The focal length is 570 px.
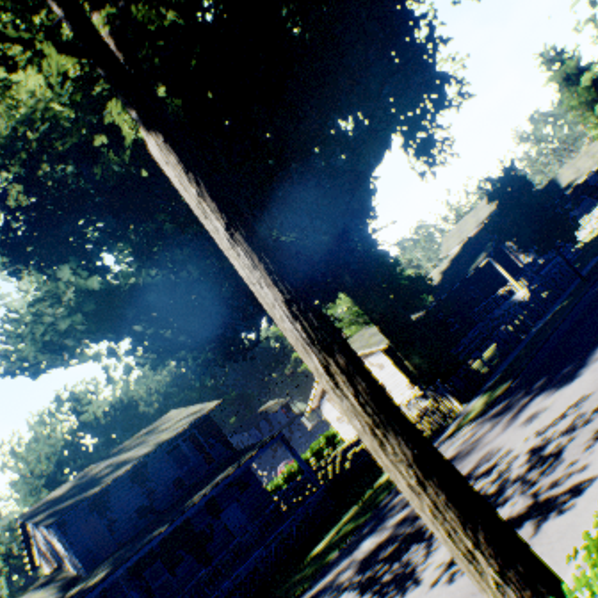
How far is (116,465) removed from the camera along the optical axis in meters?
31.0

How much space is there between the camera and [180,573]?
28.9 metres

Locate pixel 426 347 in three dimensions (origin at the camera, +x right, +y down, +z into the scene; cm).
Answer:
(612, 231, 2908)

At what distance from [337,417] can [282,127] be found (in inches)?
1101

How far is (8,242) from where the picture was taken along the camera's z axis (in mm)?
24481

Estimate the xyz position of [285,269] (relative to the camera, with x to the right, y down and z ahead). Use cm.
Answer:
(-22, -44, 806)

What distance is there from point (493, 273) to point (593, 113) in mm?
18863

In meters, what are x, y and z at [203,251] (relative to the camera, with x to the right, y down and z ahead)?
(-3.84, -1.92, 22.18)

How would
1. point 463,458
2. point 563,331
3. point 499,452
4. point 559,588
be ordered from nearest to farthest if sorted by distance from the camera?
point 559,588 < point 499,452 < point 463,458 < point 563,331

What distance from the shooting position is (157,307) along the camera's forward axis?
22.3m

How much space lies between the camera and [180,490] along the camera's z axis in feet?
102

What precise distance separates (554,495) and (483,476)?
177 inches

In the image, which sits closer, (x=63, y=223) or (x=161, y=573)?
(x=63, y=223)

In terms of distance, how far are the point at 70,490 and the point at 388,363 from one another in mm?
22345

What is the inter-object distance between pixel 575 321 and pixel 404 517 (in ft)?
40.8

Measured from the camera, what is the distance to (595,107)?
5383 centimetres

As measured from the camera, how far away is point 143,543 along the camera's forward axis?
24565 millimetres

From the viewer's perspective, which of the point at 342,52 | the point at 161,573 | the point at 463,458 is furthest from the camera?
the point at 161,573

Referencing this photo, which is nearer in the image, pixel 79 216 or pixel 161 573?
pixel 79 216

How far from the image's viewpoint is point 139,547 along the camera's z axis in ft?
79.7

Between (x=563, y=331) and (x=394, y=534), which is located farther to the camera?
(x=563, y=331)

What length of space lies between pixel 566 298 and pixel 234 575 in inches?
865

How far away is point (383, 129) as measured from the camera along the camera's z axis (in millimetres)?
30894
